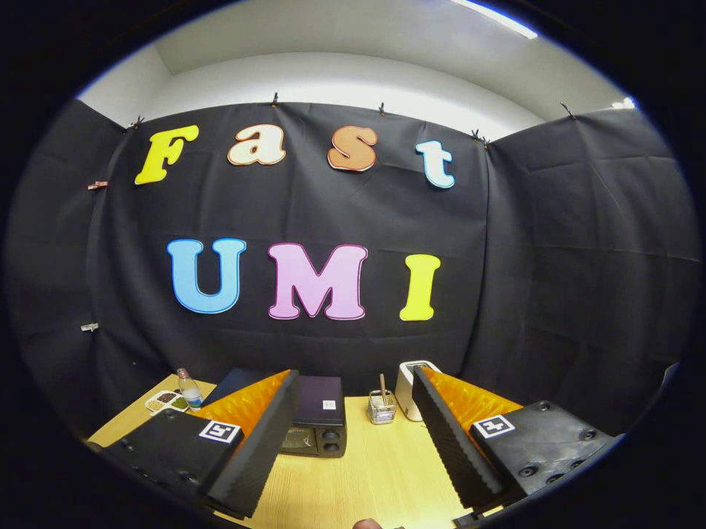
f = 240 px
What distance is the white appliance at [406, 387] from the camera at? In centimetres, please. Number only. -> 69.0
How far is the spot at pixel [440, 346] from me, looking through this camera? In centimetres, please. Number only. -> 95.3
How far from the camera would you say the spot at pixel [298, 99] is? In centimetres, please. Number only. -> 78.1
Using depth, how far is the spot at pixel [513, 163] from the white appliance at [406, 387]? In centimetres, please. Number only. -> 121.9
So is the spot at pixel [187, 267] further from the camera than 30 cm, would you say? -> yes
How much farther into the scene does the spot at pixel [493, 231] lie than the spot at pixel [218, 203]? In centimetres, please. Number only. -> 20.3
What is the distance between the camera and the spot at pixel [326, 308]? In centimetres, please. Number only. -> 85.3
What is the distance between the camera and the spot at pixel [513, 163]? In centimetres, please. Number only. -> 84.6
